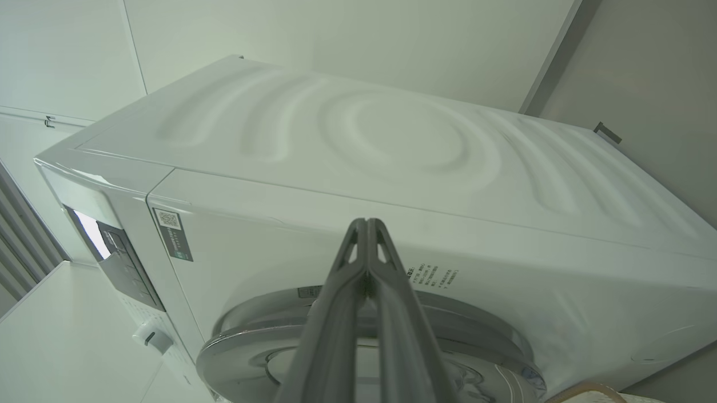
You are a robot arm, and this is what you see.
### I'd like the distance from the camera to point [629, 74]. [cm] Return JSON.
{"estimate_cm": 53.3}

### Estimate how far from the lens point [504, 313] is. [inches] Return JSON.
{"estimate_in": 10.7}

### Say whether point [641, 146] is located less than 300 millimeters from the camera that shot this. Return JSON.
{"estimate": false}

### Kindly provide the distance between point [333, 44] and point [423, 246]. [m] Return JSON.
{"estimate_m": 0.664}

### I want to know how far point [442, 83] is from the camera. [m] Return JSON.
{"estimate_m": 0.764}

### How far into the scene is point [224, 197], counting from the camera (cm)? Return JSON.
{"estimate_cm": 24.2}

